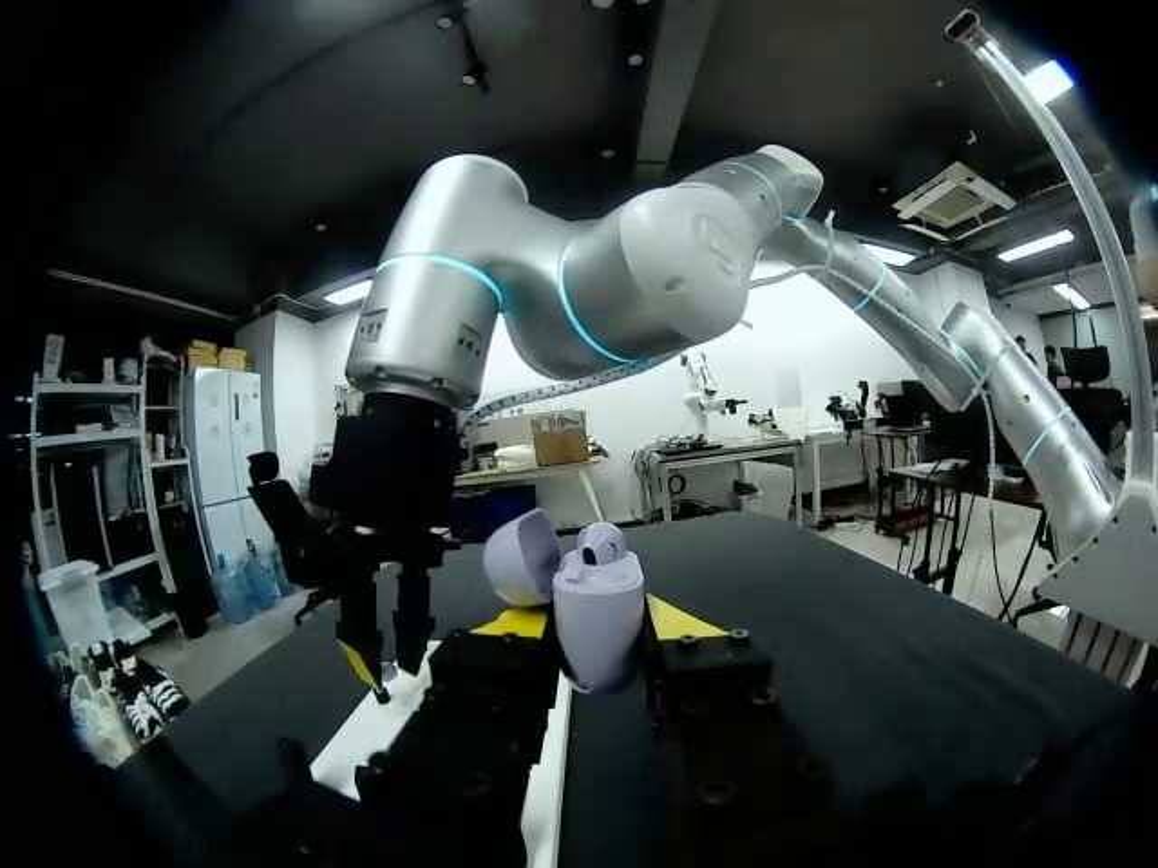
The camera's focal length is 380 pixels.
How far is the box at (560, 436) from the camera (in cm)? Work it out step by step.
True size ~ 33.8 cm
Opposite edges: (532, 440), (584, 434)
Size in the image = sqrt((584 - 532)**2 + (440 - 434)**2) = 52 px
Distance from the camera = focal length * true size / size in the image = 380 * 33.8 / 52 = 247.0 cm
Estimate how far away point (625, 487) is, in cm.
311.0
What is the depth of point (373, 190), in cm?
217.2
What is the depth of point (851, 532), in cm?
235.7
